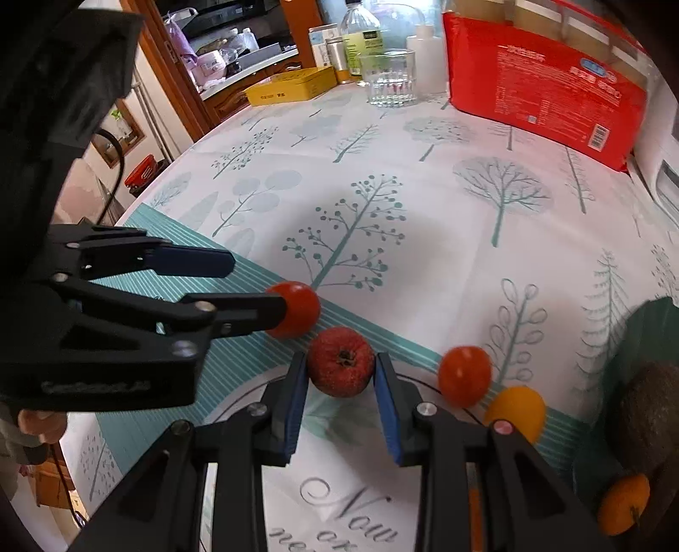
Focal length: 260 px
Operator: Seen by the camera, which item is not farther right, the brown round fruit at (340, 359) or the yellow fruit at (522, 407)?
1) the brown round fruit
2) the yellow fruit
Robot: 1
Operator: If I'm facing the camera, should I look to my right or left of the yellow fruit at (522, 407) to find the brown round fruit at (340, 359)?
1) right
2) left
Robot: 1
